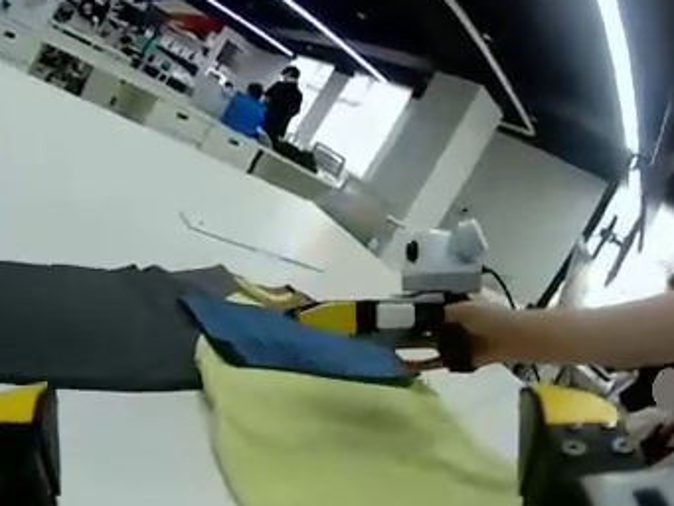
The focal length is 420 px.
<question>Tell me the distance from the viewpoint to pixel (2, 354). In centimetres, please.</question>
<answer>around 17.7 centimetres</answer>
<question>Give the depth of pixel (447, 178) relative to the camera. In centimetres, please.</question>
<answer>around 457.4 centimetres</answer>
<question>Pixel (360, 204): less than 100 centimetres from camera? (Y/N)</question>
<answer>N</answer>
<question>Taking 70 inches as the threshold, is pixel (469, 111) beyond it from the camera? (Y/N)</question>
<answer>Y</answer>
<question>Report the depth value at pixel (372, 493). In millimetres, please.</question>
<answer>around 277 millimetres</answer>
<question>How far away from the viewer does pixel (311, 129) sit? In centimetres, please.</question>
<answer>around 567.8 centimetres</answer>
